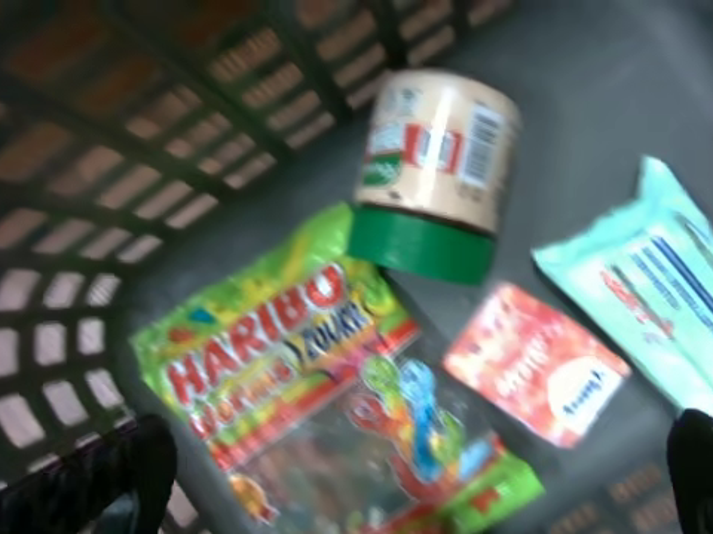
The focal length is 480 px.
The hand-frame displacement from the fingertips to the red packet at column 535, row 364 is 2.1 in to the right, 2.8 in down and 4.6 in forward.
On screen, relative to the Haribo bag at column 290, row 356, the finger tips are lower.
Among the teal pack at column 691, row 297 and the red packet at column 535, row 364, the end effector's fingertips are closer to the red packet.
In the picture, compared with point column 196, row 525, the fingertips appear higher.
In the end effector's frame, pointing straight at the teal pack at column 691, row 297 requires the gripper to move down.
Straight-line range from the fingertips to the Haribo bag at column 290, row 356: 6.1 in.
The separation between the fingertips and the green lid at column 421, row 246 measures 4.2 in.
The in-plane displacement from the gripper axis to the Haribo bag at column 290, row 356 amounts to 2.6 in to the left and 2.8 in down.
